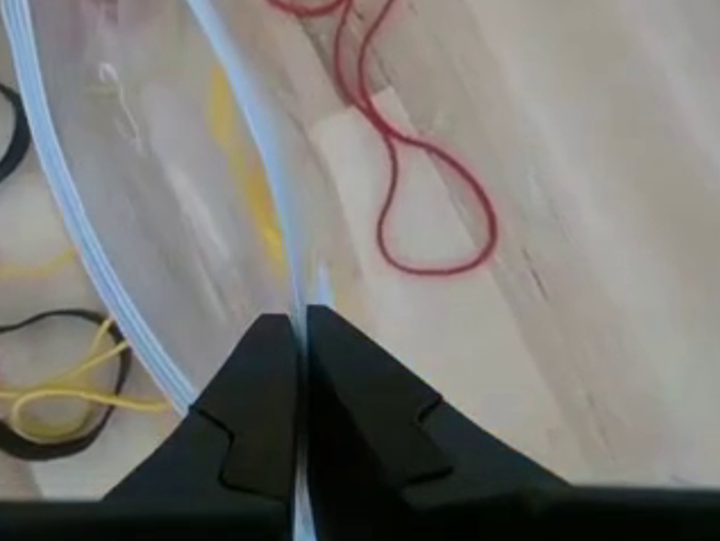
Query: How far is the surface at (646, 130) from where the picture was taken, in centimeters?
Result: about 28.0 cm
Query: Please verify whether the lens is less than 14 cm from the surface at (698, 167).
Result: no
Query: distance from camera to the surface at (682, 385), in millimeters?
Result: about 280 mm
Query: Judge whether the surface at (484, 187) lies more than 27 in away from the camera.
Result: no
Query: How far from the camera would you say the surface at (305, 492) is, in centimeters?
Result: about 9.2 cm
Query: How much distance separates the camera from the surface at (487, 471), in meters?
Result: about 0.065 m
